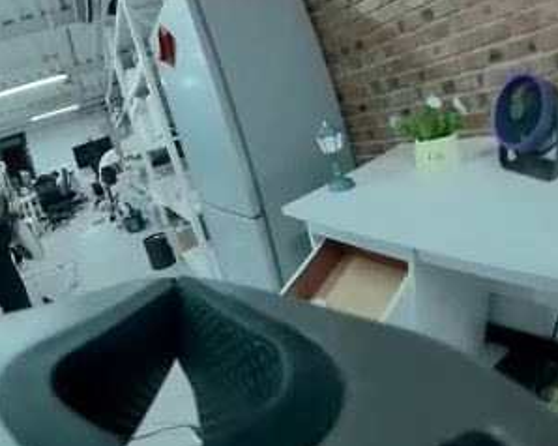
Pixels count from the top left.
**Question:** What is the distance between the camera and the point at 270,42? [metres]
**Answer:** 0.900

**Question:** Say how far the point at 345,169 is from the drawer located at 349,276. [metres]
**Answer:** 0.514

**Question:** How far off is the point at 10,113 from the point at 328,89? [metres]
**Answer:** 4.380

